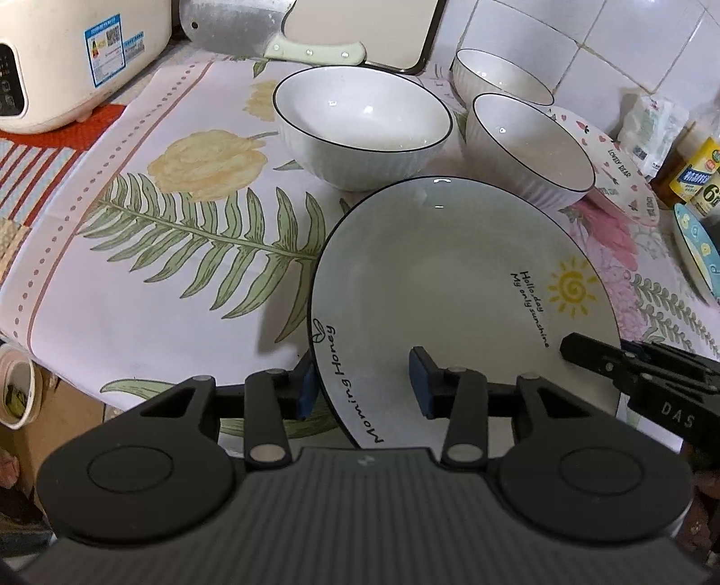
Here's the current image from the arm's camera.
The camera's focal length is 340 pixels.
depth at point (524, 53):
0.335 meters.
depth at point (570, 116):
0.360 meters.
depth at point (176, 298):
0.172 meters.
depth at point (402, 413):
0.146 meters.
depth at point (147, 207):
0.196 meters.
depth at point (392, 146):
0.251 meters.
